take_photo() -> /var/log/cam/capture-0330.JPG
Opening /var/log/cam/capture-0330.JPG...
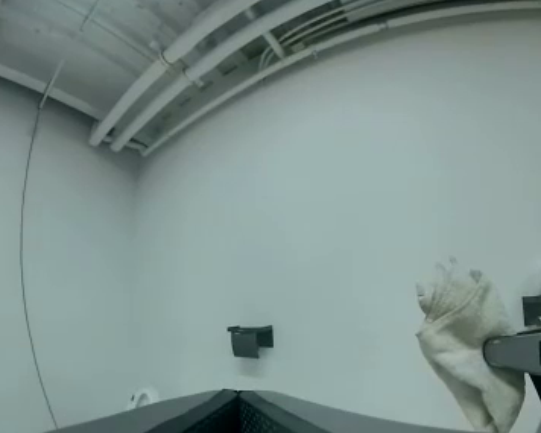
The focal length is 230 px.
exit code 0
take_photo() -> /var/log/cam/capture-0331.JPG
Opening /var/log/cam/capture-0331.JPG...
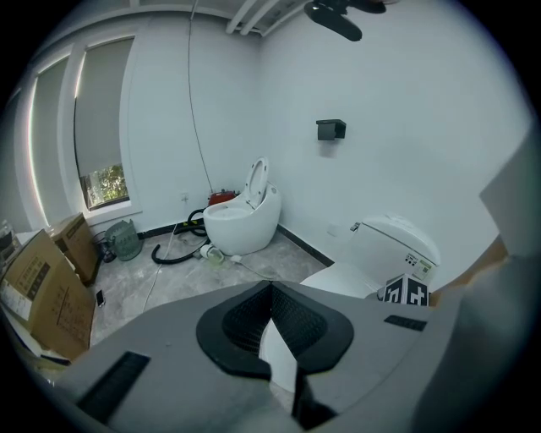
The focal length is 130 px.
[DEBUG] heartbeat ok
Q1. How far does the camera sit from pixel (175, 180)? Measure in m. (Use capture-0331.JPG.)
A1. 1.24 metres

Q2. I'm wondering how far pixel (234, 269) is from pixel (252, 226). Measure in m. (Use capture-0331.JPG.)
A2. 0.40 metres

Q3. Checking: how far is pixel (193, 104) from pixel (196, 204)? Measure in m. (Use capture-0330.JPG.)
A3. 1.01 metres

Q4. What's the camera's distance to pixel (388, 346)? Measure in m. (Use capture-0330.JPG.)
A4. 0.72 metres

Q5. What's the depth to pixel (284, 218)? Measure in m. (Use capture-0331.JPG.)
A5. 1.45 metres

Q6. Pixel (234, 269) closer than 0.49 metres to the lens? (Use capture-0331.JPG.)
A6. no

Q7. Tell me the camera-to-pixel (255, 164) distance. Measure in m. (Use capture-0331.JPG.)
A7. 1.13 metres

